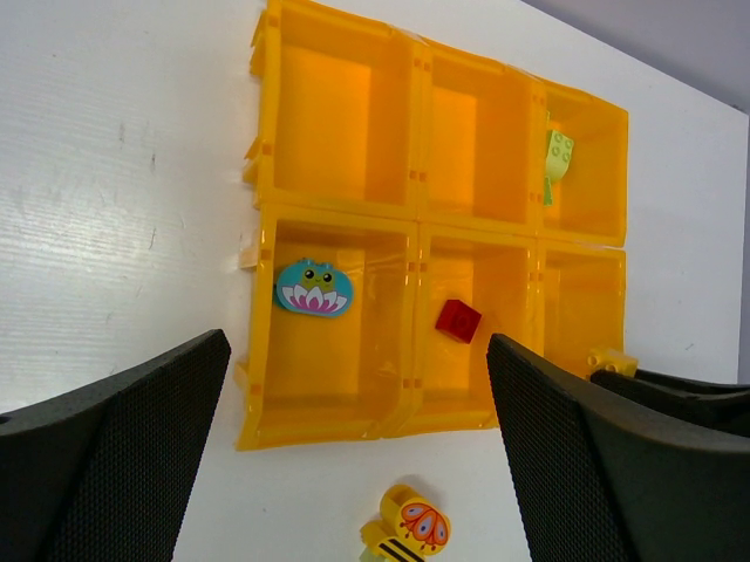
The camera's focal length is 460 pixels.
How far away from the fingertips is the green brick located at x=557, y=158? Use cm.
Around 42.2 cm to the green brick located at x=557, y=158.
